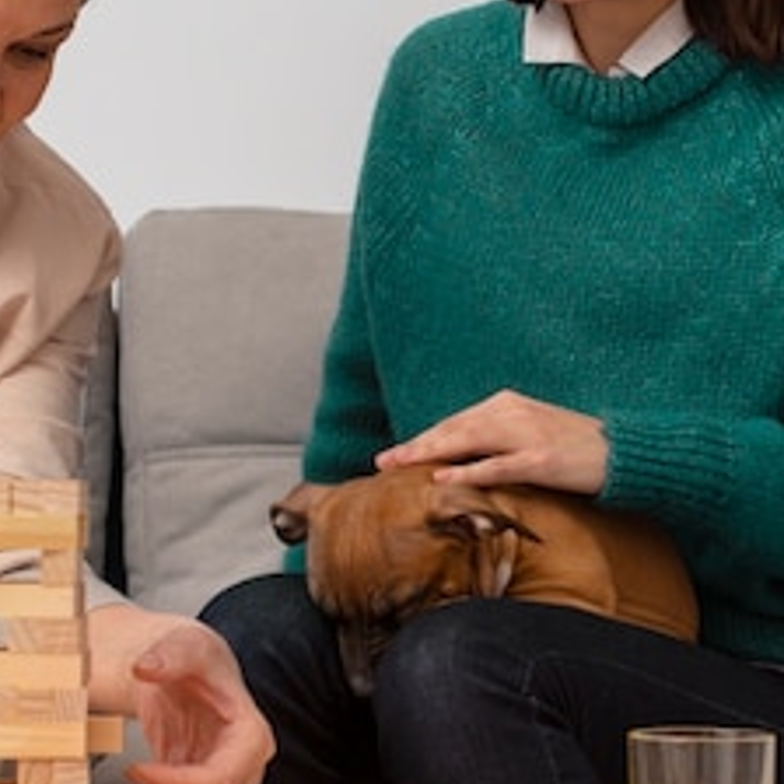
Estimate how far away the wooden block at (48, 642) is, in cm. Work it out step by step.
Edge pixels: (1, 635), (86, 635)
Physical size ≈ 4.0 cm
Apparent size = 86 - 1 = 85 px
Focal length ≈ 2750 px
Distance = focal length * physical size / apparent size = 2750 * 4.0 / 85 = 129.4 cm
